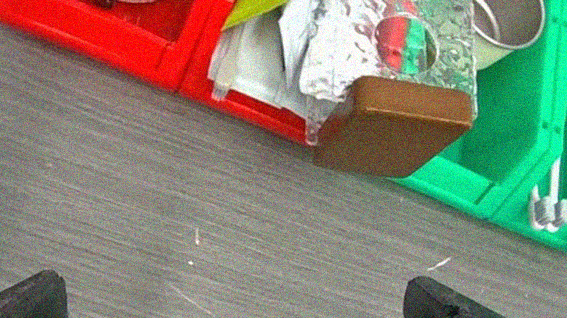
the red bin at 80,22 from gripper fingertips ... 9.6 in.
